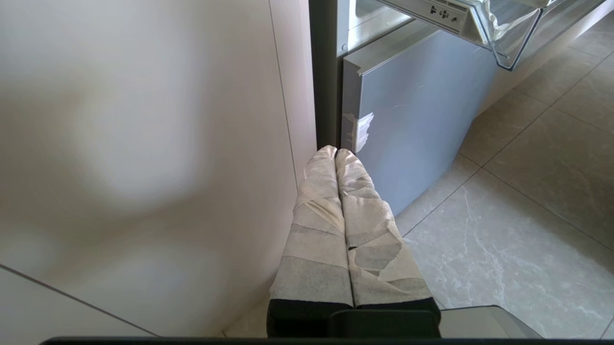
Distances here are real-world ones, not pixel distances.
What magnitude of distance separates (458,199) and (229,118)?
1070mm

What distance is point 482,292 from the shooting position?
1.05 m

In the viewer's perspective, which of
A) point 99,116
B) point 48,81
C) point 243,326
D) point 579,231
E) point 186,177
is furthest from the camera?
point 579,231

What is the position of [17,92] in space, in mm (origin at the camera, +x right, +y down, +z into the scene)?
(-274, -79, 303)

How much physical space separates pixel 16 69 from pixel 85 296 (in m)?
0.40

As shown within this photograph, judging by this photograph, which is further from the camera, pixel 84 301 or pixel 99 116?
pixel 84 301

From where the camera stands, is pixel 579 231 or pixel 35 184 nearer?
pixel 35 184

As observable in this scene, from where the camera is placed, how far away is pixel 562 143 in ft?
4.57

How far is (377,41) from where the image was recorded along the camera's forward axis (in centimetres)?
56.5

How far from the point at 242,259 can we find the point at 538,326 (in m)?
0.95

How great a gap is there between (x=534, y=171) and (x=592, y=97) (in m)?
0.62

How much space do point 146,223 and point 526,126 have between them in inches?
63.96

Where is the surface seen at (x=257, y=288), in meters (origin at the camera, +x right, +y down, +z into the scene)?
(-0.151, 0.358, 0.995)

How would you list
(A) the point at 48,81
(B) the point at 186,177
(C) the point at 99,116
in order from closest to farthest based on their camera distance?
(A) the point at 48,81, (C) the point at 99,116, (B) the point at 186,177

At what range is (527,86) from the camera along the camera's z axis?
5.284 feet

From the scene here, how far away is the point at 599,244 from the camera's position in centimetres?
112.7

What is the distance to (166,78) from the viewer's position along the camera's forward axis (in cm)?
38.8

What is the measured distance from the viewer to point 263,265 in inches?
35.95

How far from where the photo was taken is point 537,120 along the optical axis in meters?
1.48

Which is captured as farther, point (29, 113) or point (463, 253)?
point (463, 253)

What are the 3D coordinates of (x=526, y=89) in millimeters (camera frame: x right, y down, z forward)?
(1124, -432, 1597)

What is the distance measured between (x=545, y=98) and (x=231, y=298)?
1.71 metres

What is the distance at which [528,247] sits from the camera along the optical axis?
1131 millimetres
